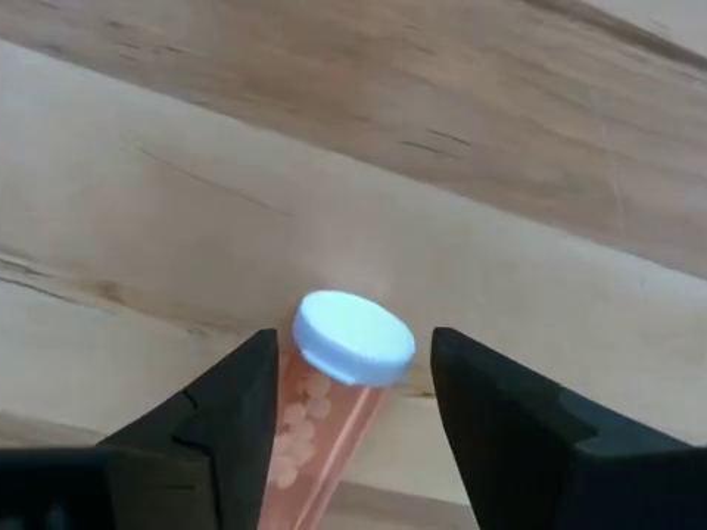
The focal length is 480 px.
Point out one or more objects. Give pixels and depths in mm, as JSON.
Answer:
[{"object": "pink bottle", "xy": [330, 398], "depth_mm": 117}]

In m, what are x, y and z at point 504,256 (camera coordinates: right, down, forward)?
(0.036, -0.002, 0.118)

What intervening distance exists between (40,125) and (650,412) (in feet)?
0.576

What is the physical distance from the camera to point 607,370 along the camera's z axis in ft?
0.451

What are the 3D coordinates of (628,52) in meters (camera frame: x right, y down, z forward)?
(0.057, -0.045, 0.104)

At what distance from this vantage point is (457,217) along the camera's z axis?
11.2 cm

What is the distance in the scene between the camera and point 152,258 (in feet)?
0.345

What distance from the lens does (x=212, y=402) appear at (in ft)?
0.225

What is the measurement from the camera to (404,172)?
0.349ft

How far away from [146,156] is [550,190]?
90mm

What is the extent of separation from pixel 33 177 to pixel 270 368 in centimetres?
6.4

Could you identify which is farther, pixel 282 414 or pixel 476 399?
pixel 282 414

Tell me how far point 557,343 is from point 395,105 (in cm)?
7.7

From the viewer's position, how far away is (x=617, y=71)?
0.344ft

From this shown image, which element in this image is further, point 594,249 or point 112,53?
point 594,249

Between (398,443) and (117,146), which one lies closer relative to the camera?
(117,146)

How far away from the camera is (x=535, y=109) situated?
10.5 cm

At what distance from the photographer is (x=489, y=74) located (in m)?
0.101
